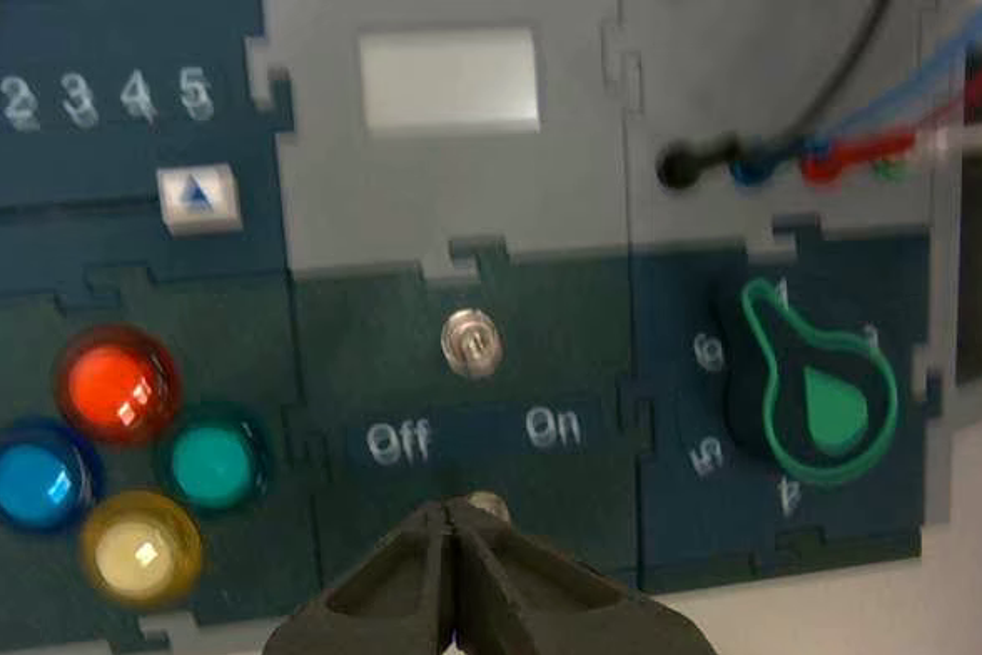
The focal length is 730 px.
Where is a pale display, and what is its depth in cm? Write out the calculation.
Location: (446, 79)
Edge pixels: (361, 85), (536, 78)
Span in pixels = √((536 − 361)² + (85 − 78)²) = 175 px
Real span ≈ 4.9 cm
Distance from the camera = focal length × real span ÷ span in pixels = 730 × 4.9 ÷ 175 = 20.4 cm
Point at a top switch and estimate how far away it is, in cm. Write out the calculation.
Location: (471, 341)
Edge pixels: (472, 308), (472, 378)
Span in pixels = 378 − 308 = 70 px
Real span ≈ 2.0 cm
Distance from the camera = focal length × real span ÷ span in pixels = 730 × 2.0 ÷ 70 = 20.9 cm
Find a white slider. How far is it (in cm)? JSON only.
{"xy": [197, 196], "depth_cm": 18.2}
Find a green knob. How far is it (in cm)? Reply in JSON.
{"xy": [827, 403], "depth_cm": 20.6}
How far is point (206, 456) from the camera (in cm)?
19.6
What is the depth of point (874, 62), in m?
0.216
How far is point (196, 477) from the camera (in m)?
0.196
